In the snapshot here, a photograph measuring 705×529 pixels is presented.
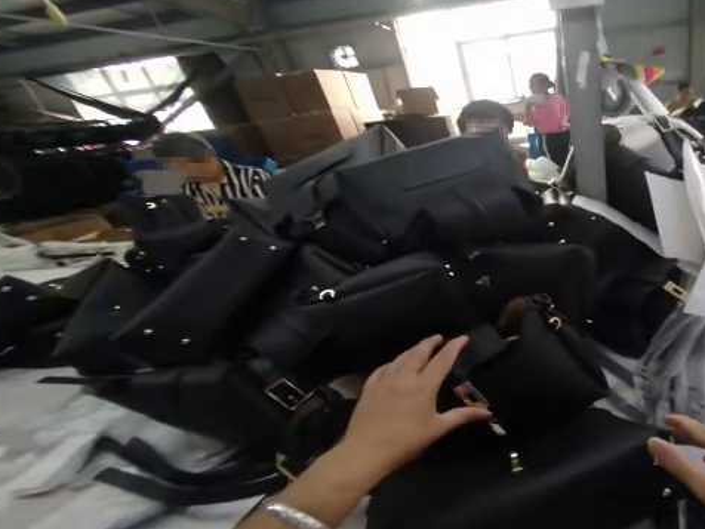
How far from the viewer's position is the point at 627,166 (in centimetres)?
76.5

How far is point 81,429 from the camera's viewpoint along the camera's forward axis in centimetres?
87.8

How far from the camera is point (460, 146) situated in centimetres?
70.9

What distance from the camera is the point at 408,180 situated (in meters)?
0.684

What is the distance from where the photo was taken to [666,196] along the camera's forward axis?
1.955ft

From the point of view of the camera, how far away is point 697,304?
481 millimetres

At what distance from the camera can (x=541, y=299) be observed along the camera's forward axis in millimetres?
468

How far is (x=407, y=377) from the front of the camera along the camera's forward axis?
16.69 inches

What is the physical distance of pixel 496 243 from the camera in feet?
2.092
